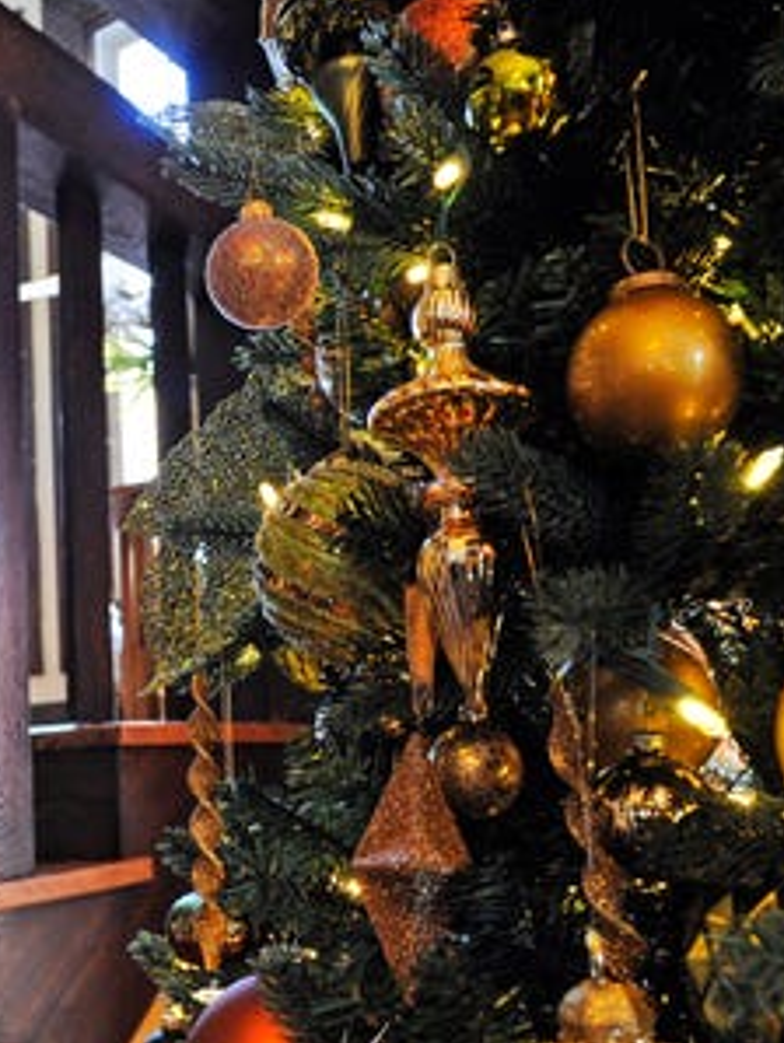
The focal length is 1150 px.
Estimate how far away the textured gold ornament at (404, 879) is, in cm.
53.4
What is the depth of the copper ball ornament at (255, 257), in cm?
73.8
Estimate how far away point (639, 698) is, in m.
0.53
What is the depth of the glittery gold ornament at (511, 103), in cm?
59.6
